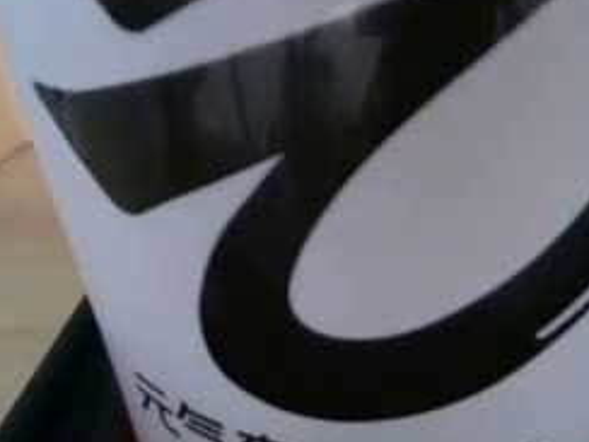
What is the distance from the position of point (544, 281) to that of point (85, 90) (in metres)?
0.036

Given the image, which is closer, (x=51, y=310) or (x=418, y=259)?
(x=418, y=259)

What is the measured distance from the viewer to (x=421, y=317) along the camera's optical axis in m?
0.060

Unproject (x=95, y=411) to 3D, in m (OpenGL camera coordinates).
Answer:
(-0.023, -0.022, -0.090)

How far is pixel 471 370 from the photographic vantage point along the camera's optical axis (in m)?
0.063

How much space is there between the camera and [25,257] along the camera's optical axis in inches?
16.89

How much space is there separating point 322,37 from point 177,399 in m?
0.038

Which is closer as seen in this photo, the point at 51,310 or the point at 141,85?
the point at 141,85

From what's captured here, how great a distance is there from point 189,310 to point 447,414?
0.076 ft

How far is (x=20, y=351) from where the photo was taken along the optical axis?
35.0 cm

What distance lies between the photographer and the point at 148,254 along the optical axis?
63mm

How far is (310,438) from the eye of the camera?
0.223ft

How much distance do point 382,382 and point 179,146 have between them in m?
0.025

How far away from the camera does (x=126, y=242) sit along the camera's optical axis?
64 millimetres

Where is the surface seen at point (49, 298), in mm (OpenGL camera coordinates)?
(-120, -39, -387)

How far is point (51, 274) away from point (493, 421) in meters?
0.371

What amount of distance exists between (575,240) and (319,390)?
23 millimetres

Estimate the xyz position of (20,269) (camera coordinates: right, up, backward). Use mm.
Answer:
(-144, -27, -419)

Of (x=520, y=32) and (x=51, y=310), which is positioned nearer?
(x=520, y=32)

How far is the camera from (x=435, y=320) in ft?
0.196

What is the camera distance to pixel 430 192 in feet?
0.177
